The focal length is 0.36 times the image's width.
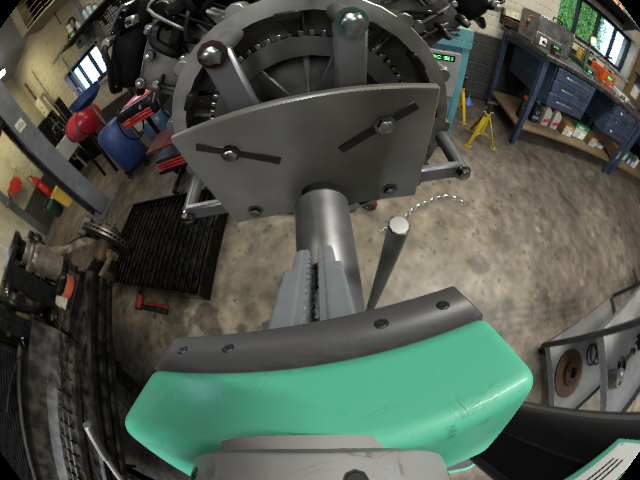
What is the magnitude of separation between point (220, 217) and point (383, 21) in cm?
132.6

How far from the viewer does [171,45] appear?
0.20 metres

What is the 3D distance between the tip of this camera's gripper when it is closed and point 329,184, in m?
0.14

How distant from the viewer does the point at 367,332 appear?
6.3 cm

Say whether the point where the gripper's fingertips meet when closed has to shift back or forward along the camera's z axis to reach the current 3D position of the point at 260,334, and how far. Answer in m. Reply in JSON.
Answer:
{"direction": "back", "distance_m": 0.113}

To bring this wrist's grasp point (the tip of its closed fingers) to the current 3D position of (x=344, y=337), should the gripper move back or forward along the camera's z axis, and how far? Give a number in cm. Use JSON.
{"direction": "back", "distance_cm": 12.2}

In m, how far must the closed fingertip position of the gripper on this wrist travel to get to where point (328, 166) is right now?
0.14

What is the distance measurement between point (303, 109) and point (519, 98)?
2.71 metres

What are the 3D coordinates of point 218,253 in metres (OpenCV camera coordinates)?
(-0.601, 0.080, 1.279)

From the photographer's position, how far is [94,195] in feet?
5.37

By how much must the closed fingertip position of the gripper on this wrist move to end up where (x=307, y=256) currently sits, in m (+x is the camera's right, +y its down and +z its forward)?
(-0.006, -0.005, -0.018)

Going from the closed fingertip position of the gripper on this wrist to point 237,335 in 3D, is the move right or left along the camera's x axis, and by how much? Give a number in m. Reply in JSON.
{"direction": "left", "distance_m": 0.026}

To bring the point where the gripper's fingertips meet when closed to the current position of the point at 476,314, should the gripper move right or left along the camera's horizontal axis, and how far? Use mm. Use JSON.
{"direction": "right", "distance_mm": 49}

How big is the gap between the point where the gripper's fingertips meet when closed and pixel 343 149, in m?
0.14

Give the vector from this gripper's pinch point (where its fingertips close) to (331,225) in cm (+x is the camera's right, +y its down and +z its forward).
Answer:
(1.6, -3.3, 6.8)

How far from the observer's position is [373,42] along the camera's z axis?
0.25 m

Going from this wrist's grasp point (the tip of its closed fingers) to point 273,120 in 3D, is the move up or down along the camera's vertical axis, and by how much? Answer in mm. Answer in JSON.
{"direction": "up", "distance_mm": 135}

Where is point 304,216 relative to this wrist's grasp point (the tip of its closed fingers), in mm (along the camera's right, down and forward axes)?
(-15, -45, 83)

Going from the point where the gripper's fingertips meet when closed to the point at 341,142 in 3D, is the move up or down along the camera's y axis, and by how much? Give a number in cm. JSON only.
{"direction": "up", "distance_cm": 12.4}

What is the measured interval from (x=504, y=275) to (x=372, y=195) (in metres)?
1.14
